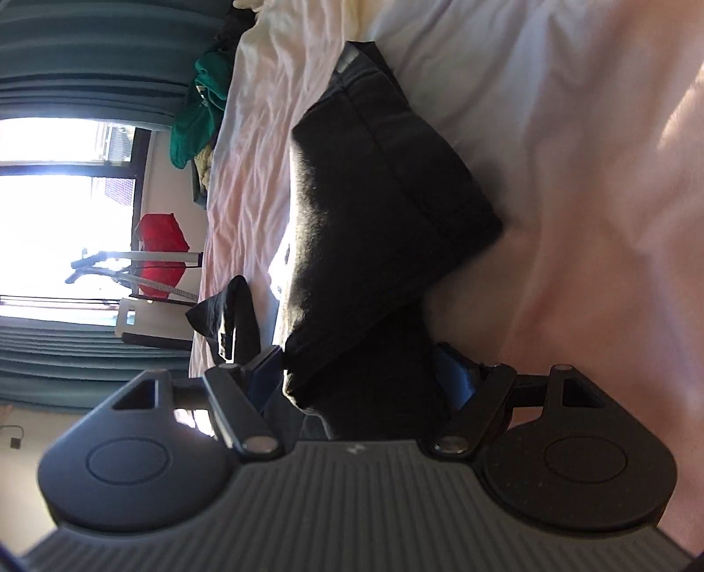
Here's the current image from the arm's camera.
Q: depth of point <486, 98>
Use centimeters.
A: 13.9cm.
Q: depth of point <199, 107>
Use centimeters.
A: 123.5cm.
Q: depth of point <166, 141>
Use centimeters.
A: 140.3cm.
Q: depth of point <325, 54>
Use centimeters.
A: 29.4cm.
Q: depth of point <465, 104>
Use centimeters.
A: 15.1cm.
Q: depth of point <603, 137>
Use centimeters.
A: 9.1cm.
